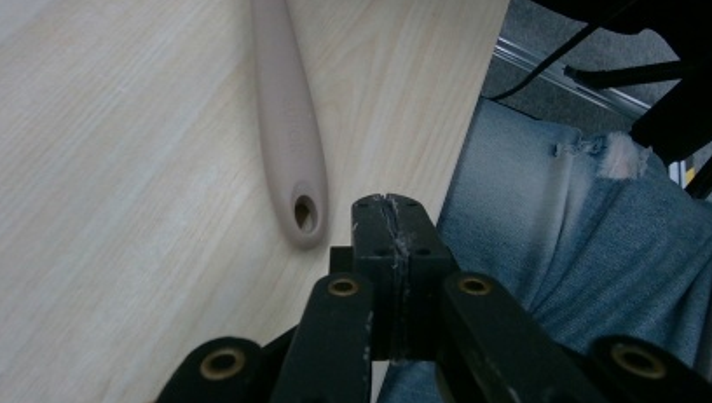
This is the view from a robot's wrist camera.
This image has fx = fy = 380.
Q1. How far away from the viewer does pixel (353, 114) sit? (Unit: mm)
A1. 178 mm

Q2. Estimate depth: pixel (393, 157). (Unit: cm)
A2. 17.4 cm

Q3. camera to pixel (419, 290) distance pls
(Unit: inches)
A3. 3.1 in

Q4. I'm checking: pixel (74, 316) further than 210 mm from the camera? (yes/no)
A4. no

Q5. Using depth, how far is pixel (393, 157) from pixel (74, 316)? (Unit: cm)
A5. 13.4 cm

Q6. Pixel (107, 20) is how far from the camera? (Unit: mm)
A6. 166 mm

